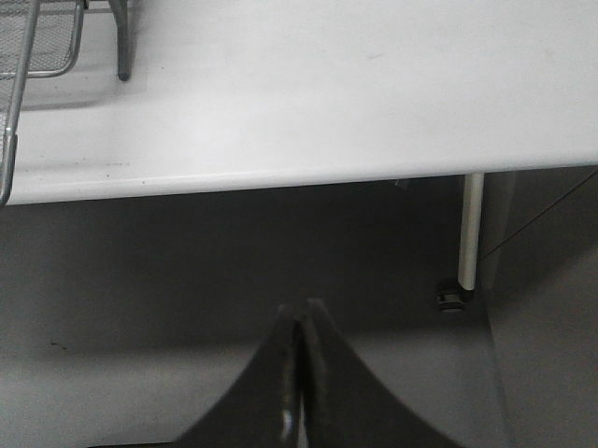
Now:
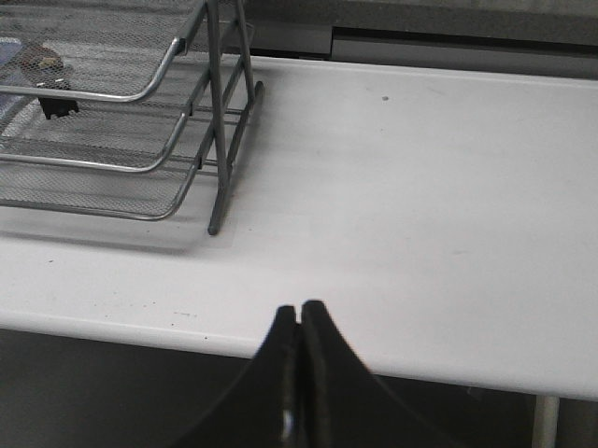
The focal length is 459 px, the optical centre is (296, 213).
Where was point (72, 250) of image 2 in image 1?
out of view
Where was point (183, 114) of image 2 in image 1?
out of view
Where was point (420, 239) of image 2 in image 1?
[336, 49]
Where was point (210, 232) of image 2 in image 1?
[121, 78]
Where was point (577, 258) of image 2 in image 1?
[483, 41]
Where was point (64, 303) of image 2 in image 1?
out of view
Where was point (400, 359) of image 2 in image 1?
[325, 167]
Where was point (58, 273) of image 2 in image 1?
out of view
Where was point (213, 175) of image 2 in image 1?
[107, 11]
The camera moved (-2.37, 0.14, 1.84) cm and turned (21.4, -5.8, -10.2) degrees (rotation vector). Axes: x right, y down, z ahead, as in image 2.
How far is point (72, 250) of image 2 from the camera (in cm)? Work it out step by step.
Same point in image 1: out of view, so can't triangulate
Depth by eye ≈ 44.4 cm
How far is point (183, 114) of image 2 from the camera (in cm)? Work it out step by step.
Same point in image 1: out of view, so can't triangulate
Depth by eye ≈ 37.9 cm
